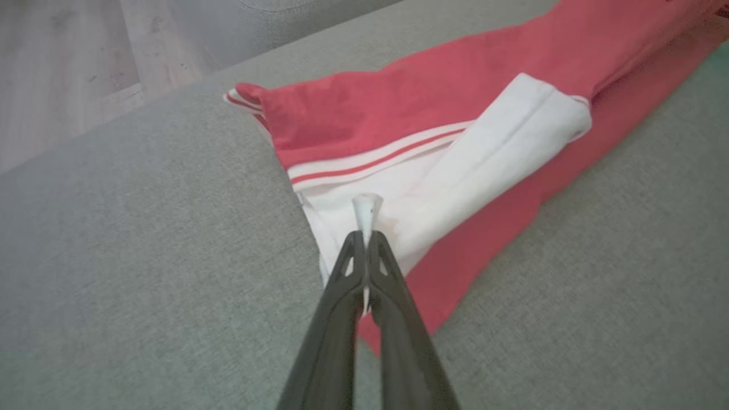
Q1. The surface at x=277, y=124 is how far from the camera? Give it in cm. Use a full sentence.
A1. Looking through the camera, the surface at x=277, y=124 is about 16.1 centimeters away.

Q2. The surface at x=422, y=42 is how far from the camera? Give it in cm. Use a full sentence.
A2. Looking through the camera, the surface at x=422, y=42 is about 24.8 centimeters away.

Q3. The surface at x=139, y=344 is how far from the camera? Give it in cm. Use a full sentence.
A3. Looking through the camera, the surface at x=139, y=344 is about 13.5 centimeters away.

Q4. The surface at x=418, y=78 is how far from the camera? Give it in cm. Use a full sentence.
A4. Looking through the camera, the surface at x=418, y=78 is about 18.5 centimeters away.

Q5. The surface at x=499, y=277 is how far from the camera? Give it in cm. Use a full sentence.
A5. Looking through the camera, the surface at x=499, y=277 is about 14.3 centimeters away.

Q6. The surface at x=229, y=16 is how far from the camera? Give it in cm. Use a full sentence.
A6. Looking through the camera, the surface at x=229, y=16 is about 43.5 centimeters away.

